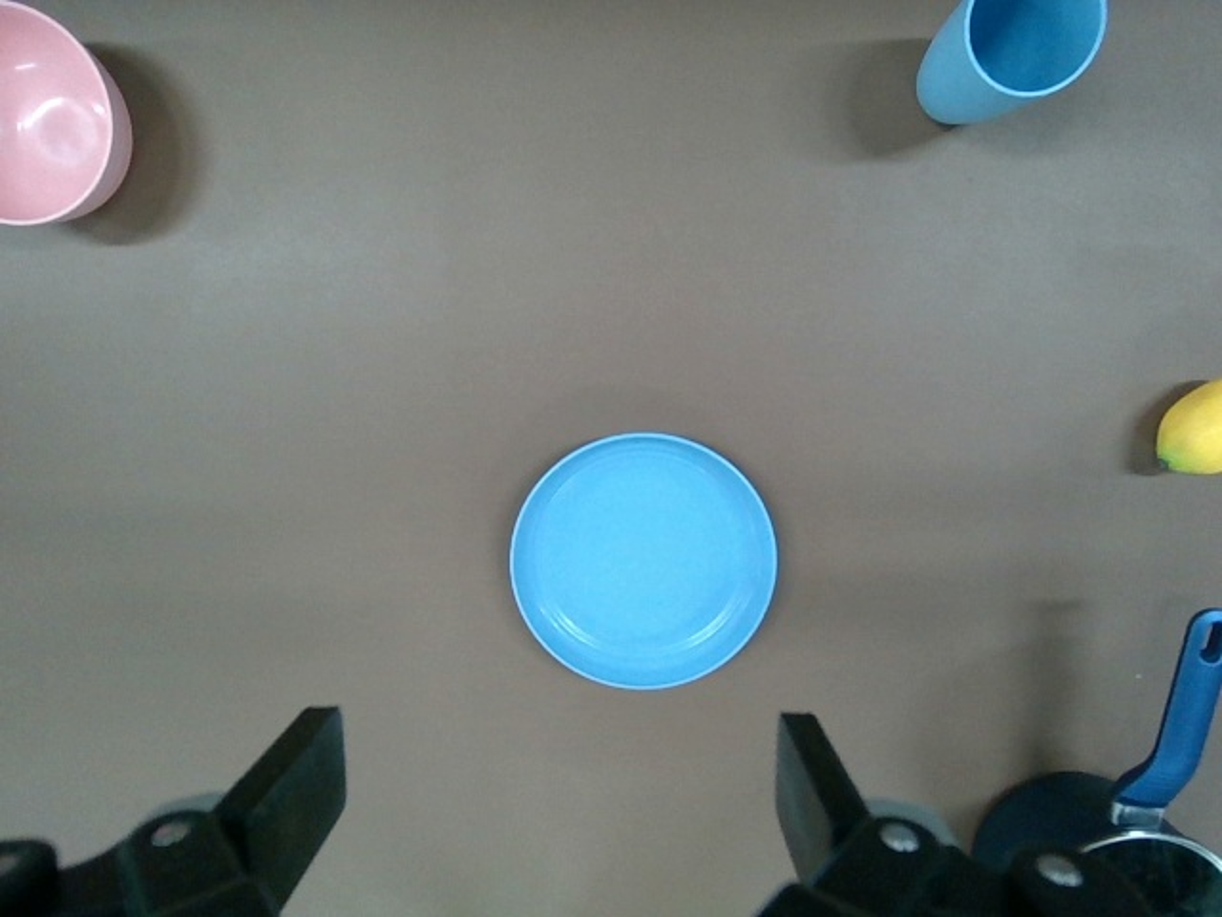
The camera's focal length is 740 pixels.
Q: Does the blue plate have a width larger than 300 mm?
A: No
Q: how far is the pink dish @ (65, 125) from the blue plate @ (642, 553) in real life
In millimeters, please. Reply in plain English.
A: The pink dish @ (65, 125) lies at a distance from the blue plate @ (642, 553) of about 514 mm.
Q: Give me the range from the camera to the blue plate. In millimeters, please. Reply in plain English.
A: The blue plate has a depth from the camera of 566 mm.
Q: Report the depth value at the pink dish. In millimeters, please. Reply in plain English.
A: The pink dish appears at a camera distance of 517 mm.
